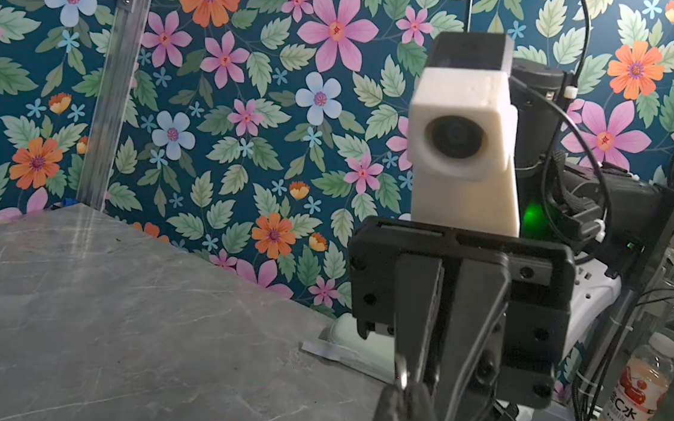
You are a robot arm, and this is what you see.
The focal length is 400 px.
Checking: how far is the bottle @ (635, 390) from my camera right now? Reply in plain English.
The image puts the bottle @ (635, 390) at a depth of 616 millimeters.
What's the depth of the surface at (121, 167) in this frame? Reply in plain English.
The z-distance from the camera to the surface at (121, 167) is 889 millimeters.
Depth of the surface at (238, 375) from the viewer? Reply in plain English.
From the lens, the surface at (238, 375) is about 586 millimeters away.
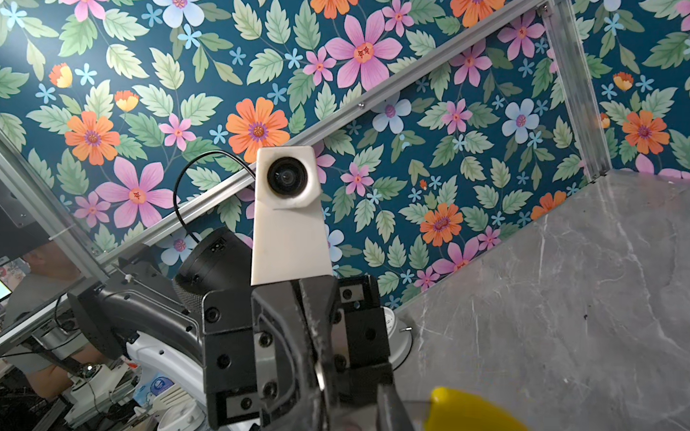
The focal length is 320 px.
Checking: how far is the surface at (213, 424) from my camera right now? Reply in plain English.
The image puts the surface at (213, 424) at a depth of 168 millimeters.
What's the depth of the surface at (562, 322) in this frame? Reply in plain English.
The z-distance from the camera to the surface at (562, 322) is 470 millimeters.
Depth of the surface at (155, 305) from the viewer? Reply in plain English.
From the lens, the surface at (155, 305) is about 344 millimeters away.
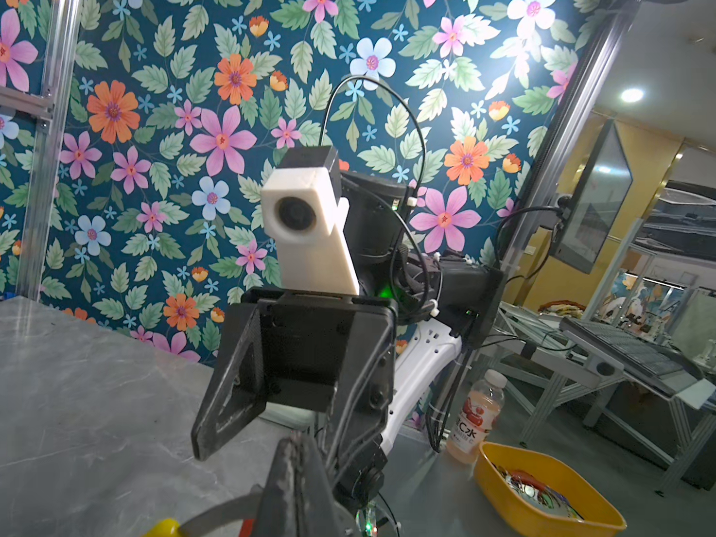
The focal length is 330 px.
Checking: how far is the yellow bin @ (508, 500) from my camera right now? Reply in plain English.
The image puts the yellow bin @ (508, 500) at a depth of 643 millimeters.
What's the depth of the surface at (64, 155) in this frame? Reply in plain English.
The z-distance from the camera to the surface at (64, 155) is 628 millimeters.
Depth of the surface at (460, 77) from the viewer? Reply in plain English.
From the lens, the surface at (460, 77) is about 690 millimeters away.
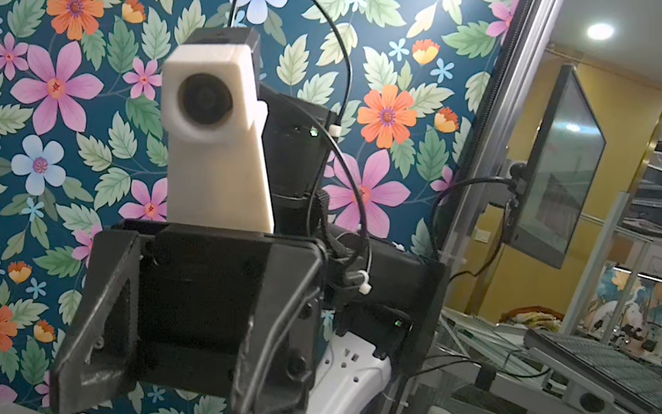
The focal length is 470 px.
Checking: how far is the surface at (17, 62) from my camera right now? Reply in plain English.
The image puts the surface at (17, 62) at a depth of 616 millimeters.
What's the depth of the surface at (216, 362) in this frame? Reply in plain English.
The z-distance from the camera to the surface at (216, 362) is 200 millimeters.
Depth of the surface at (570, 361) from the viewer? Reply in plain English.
From the lens, the surface at (570, 361) is about 620 millimeters away.
